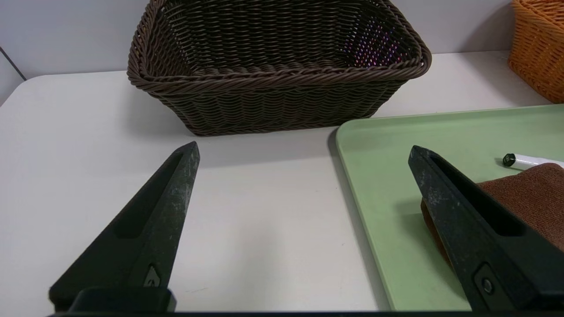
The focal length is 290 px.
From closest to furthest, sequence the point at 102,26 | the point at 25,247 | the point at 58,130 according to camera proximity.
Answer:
the point at 25,247
the point at 58,130
the point at 102,26

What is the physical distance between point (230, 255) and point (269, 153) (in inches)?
4.93

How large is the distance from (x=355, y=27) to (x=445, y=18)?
159mm

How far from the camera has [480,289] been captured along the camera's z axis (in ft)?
0.258

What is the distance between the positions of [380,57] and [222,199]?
25.9 centimetres

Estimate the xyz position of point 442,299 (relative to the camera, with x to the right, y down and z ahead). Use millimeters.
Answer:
(129, 111, 225)

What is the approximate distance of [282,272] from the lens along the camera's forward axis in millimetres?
241

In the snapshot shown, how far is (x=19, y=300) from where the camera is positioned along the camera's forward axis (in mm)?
225

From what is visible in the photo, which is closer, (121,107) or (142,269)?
(142,269)

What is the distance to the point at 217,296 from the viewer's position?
229 mm

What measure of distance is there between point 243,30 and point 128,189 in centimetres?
26.1

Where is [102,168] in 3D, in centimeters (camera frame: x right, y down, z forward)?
(-19.9, 0.9, 31.3)

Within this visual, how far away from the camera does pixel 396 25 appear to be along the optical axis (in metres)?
0.323

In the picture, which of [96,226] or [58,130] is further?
[58,130]

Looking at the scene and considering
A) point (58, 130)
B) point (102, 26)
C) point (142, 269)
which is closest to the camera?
point (142, 269)

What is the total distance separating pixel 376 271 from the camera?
9.56 inches

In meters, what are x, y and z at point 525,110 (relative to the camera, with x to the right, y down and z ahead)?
(0.321, -0.066, 0.370)

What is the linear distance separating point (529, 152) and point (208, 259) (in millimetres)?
377

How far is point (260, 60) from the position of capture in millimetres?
427

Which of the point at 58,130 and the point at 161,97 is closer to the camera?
the point at 161,97

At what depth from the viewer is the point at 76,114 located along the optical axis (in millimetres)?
372

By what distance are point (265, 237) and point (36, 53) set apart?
0.431m

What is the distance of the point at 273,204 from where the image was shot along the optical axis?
0.938 feet
